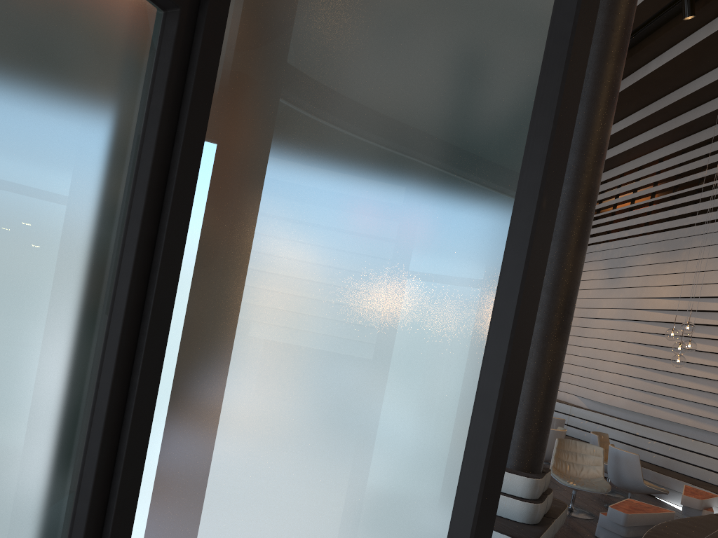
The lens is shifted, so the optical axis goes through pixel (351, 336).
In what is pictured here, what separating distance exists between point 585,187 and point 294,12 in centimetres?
470

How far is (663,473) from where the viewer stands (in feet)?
28.5

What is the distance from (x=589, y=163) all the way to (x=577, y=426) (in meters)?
6.75

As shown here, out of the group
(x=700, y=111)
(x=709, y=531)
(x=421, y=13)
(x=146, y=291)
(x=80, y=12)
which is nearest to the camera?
(x=80, y=12)

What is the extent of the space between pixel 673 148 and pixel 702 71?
178cm

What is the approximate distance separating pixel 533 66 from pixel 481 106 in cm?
6

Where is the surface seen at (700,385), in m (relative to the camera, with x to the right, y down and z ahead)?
(4.91, 0.70, 8.70)

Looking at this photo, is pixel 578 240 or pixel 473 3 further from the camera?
pixel 578 240

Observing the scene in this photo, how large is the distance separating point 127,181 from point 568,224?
4.79 metres

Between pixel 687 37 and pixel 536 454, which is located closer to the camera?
pixel 536 454

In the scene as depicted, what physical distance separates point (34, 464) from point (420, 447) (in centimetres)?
44

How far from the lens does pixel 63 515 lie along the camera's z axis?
0.76 meters

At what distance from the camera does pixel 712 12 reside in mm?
7152

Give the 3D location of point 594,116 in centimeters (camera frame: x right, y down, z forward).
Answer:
(197, -177, 500)

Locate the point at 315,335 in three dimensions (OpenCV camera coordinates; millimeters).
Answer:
(-46, -1, 769)

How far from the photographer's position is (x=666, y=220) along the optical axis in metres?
9.73

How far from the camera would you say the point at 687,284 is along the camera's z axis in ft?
29.0

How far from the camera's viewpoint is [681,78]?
8.46 metres

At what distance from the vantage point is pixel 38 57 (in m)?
0.61

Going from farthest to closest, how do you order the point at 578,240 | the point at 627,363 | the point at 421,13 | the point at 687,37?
the point at 627,363, the point at 687,37, the point at 578,240, the point at 421,13

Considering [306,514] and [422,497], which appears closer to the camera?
[422,497]

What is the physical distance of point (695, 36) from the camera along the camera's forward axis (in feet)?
24.8

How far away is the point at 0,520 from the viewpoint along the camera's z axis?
2.21 feet
